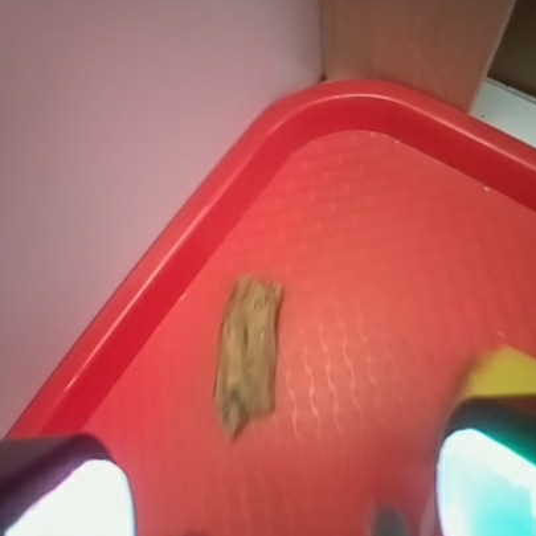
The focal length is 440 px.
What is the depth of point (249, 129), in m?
0.200
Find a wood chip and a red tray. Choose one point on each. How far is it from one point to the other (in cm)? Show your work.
Wood chip: at (246, 338), depth ≈ 17.5 cm
Red tray: at (426, 242), depth ≈ 18.9 cm
Offset across the image ≈ 8.7 cm
Depth offset = 18.9 − 17.5 = 1.4 cm
Distance = √(offset across the image² + depth offset²) = √(8.7² + 1.4²) = 8.8 cm
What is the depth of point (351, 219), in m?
0.196
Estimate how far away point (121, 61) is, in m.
0.136
